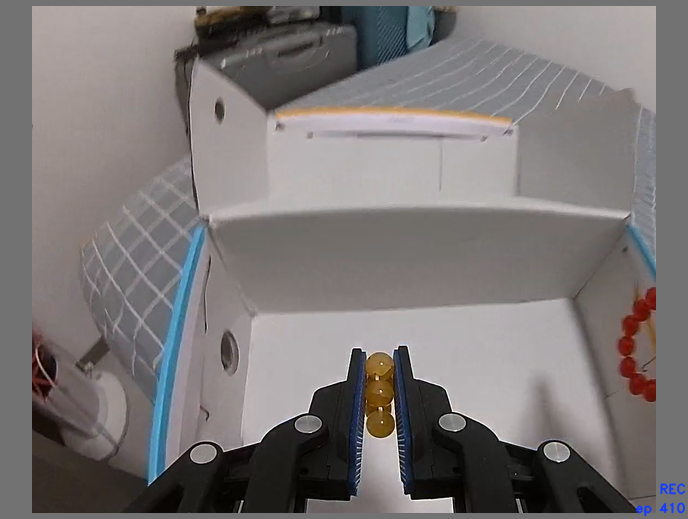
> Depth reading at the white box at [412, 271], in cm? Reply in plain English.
The camera sees the white box at [412, 271] at a depth of 25.8 cm.
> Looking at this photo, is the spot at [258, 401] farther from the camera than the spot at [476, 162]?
Nope.
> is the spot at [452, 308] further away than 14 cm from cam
Yep.
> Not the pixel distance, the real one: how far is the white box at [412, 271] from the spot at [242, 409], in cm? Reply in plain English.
The estimated distance from the spot at [242, 409] to the white box at [412, 271] is 17.6 cm.
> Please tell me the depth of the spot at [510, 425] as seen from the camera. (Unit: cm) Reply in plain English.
Judging by eye, the spot at [510, 425] is 22.2 cm from the camera.
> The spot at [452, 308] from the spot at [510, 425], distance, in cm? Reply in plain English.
The straight-line distance between the spot at [452, 308] and the spot at [510, 425] is 12.0 cm.
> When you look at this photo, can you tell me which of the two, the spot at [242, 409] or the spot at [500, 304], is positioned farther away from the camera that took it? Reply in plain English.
Between the spot at [242, 409] and the spot at [500, 304], the object deeper in the scene is the spot at [500, 304].
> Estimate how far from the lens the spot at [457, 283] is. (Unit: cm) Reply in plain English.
The camera is separated from the spot at [457, 283] by 27.2 cm.
